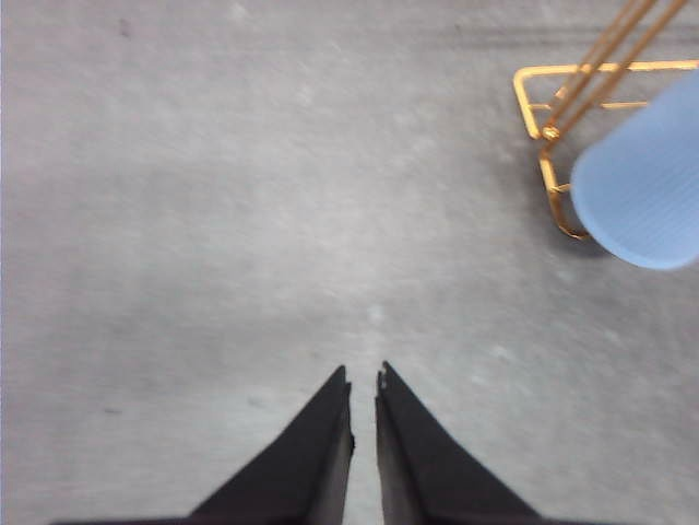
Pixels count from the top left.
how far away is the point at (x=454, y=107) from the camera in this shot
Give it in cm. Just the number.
36
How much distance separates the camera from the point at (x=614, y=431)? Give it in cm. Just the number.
29
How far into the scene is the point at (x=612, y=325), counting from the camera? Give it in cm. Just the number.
32
